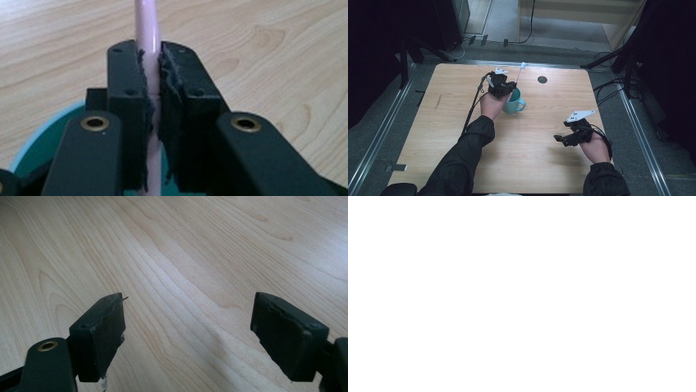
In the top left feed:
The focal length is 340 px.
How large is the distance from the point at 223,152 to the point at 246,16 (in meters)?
0.27

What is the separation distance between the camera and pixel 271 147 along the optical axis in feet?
0.23

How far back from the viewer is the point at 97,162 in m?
0.06

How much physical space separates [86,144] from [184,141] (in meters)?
0.03

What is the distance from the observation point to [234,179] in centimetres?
6.9

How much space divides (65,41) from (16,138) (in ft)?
0.27

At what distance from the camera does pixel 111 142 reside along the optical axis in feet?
0.22

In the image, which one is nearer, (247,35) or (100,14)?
(100,14)

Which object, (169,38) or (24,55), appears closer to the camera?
(24,55)

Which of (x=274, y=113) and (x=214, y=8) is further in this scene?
(x=214, y=8)

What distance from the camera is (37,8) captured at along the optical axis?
24.7 cm

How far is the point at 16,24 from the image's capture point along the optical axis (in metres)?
0.23

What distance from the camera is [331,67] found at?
0.32m

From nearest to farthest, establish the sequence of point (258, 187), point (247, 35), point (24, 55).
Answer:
1. point (258, 187)
2. point (24, 55)
3. point (247, 35)

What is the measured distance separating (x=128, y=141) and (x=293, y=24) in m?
0.30

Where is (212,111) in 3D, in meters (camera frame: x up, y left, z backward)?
(-0.003, -0.008, -0.082)

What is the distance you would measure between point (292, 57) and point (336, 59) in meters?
0.05

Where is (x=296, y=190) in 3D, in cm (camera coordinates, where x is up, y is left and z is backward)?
(-1.5, -1.9, -6.1)

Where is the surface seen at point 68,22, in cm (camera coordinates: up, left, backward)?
(5.7, 8.0, -25.0)

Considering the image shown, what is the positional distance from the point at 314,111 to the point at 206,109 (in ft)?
0.75

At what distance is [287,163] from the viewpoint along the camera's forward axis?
0.07 m

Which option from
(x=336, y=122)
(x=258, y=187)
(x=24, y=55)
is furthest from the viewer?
(x=336, y=122)

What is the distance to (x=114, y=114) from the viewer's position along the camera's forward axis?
0.08 metres
